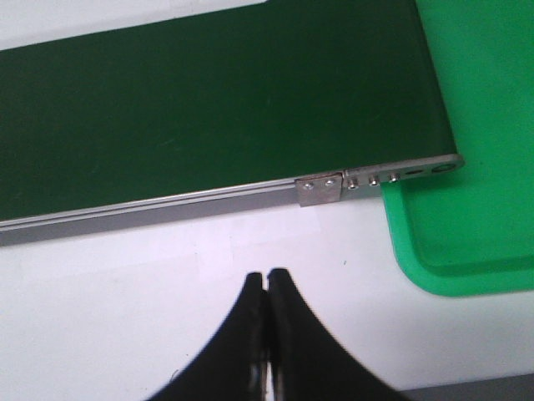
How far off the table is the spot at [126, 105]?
about 7.0 cm

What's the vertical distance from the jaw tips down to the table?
about 21.9 cm

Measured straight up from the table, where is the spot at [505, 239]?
about 0.0 cm

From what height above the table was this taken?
about 33.9 cm

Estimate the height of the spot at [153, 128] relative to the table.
about 6.9 cm

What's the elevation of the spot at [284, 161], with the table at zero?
about 6.8 cm

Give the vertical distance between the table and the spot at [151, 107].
about 6.9 cm

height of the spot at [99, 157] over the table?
about 6.9 cm

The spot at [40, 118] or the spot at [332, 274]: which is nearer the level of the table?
the spot at [332, 274]

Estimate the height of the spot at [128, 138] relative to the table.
about 6.9 cm

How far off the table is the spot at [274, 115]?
about 6.8 cm

